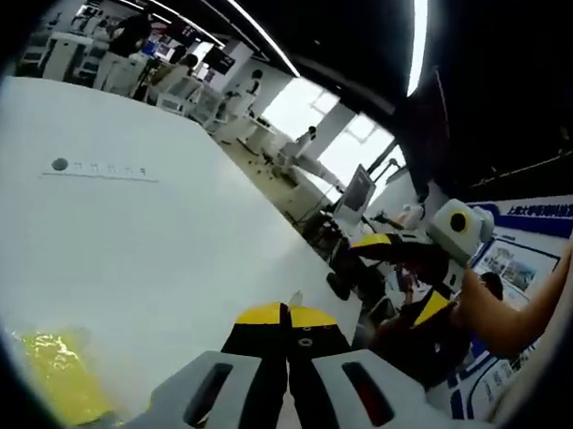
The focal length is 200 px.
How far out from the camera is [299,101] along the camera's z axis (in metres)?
4.789

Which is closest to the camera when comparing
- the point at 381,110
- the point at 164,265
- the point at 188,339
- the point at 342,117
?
the point at 188,339

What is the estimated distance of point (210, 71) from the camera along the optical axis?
2.649 metres

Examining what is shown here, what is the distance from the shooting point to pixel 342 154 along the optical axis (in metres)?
4.618

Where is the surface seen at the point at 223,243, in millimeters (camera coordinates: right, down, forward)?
(-133, 61, 402)

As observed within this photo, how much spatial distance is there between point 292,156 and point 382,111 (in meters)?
2.339

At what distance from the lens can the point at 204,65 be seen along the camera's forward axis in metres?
2.520

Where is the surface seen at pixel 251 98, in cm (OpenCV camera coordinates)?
(-60.3, -200.7, 298.9)

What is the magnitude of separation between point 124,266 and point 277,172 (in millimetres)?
4509

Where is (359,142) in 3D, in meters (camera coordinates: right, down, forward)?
(1.818, -1.773, 4.463)

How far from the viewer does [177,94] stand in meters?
1.865

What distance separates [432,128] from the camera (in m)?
0.643

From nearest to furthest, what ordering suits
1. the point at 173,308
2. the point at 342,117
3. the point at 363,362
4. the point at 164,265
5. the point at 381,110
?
the point at 363,362 < the point at 173,308 < the point at 164,265 < the point at 381,110 < the point at 342,117

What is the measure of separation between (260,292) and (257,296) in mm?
14

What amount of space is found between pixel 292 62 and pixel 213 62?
2.577m

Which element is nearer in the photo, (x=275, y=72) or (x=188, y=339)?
(x=188, y=339)

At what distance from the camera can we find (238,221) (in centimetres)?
51.0

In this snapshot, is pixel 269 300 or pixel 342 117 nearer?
pixel 269 300

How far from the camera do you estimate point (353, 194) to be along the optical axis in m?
0.819

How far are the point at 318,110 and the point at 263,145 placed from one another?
179.2 centimetres

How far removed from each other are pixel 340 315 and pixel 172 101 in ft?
8.833

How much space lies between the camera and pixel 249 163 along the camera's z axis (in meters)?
3.981
